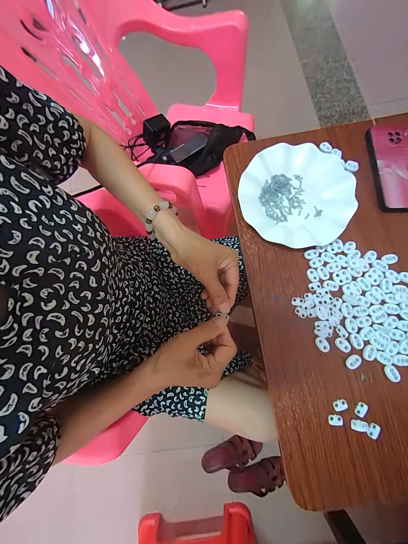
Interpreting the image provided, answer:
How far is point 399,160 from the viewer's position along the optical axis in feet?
1.12

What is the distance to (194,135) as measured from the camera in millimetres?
644

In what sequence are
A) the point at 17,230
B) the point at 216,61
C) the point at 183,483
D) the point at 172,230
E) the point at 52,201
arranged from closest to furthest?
the point at 17,230 → the point at 52,201 → the point at 172,230 → the point at 216,61 → the point at 183,483

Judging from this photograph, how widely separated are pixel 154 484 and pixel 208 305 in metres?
1.11

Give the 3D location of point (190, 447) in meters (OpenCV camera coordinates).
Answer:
(-0.052, 0.673, 0.748)

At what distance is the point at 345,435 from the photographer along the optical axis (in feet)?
0.89

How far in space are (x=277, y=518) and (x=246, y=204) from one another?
0.97m

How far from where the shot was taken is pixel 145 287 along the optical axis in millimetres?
370

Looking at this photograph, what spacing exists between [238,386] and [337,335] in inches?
8.42

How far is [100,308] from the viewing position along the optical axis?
0.692 feet

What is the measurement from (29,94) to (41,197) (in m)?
0.11

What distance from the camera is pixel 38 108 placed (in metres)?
0.21

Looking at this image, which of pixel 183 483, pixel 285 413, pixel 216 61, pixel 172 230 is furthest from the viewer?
pixel 183 483

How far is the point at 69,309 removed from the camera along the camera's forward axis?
179 millimetres

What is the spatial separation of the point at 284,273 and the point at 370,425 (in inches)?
9.48

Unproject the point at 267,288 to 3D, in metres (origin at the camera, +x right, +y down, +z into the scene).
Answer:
(0.107, 0.027, 0.328)

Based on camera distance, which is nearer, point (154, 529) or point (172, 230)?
point (172, 230)

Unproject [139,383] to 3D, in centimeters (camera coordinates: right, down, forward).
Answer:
(-8.3, 14.2, 25.0)

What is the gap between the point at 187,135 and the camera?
660mm

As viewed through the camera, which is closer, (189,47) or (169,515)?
(189,47)

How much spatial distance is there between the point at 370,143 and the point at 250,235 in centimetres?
28.1

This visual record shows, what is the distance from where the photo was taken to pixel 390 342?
28.7cm

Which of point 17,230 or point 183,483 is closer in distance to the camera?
point 17,230
